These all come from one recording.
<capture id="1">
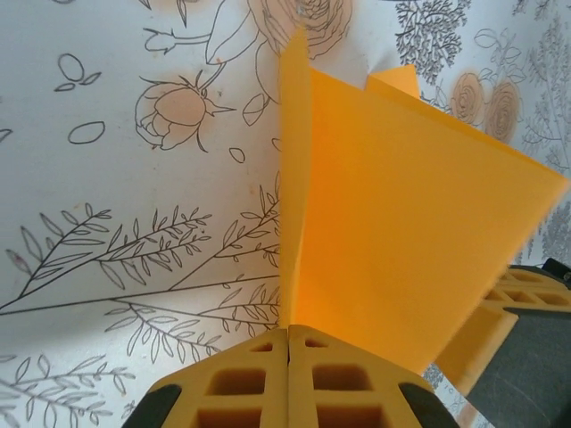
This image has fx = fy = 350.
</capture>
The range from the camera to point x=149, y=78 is 8.6 cm.
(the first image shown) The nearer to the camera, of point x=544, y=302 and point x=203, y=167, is point x=203, y=167.
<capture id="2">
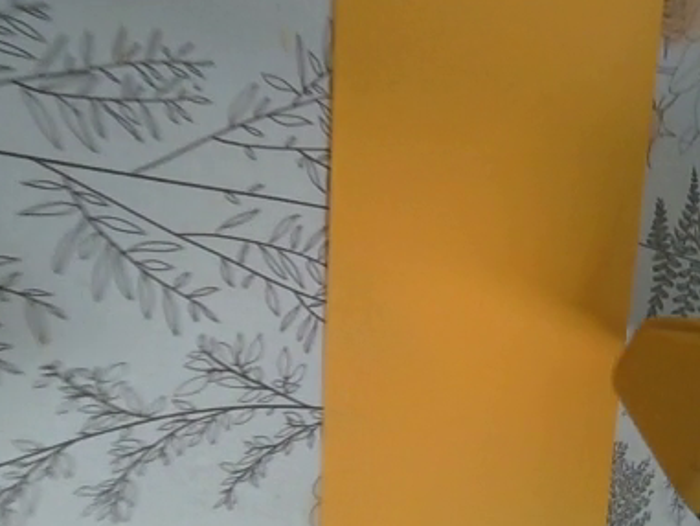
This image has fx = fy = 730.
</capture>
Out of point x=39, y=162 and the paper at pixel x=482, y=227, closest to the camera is point x=39, y=162.
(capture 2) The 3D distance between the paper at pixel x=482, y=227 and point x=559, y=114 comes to 3.8 cm.
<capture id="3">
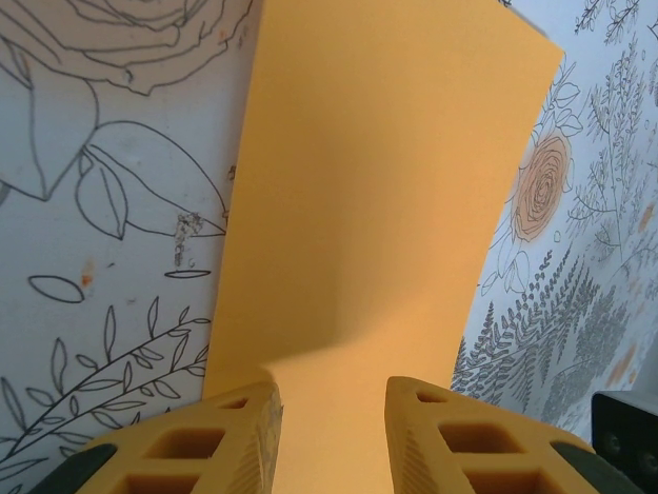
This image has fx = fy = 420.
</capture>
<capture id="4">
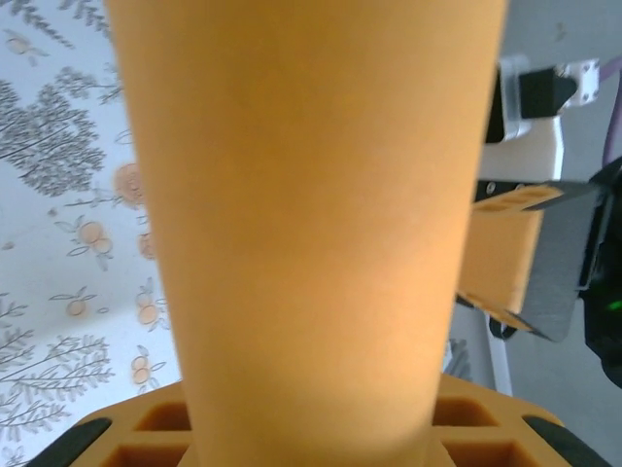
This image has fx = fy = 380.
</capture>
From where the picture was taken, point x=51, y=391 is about 19.5 cm away.
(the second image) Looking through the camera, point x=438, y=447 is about 18.5 cm away.
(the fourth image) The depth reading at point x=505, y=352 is 71.5 cm.
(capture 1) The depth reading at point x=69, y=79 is 7.6 cm.
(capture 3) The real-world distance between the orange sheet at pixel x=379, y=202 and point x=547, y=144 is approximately 8.4 cm.
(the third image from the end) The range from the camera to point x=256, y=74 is 14.3 cm.
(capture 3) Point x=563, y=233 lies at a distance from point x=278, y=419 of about 14.9 cm.
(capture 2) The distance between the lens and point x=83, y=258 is 13.3 cm.
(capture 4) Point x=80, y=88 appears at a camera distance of 22.0 cm.
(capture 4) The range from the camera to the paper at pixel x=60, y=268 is 20.4 cm.
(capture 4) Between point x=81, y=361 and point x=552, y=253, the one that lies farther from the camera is point x=81, y=361.
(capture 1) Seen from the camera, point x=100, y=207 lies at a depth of 8.6 cm.
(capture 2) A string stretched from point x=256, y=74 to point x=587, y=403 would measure 14.1 cm.
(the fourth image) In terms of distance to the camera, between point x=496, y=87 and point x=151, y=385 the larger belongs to point x=151, y=385.
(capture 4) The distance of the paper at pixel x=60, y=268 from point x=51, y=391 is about 6.3 cm.
